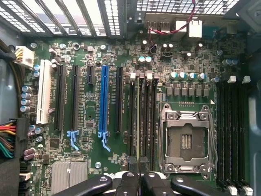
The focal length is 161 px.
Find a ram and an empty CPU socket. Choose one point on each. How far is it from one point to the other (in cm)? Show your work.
Ram: pixel (138, 118), depth ≈ 22.3 cm
Empty CPU socket: pixel (185, 139), depth ≈ 22.3 cm
Gap across the image ≈ 7.1 cm
Depth gap = 22.3 - 22.3 = 0.0 cm
Distance = √(gap across the image² + depth gap²) = √(7.1² + 0.0²) = 7.1 cm
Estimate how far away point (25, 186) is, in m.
0.209
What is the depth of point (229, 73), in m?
0.233
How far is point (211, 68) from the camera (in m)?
0.233
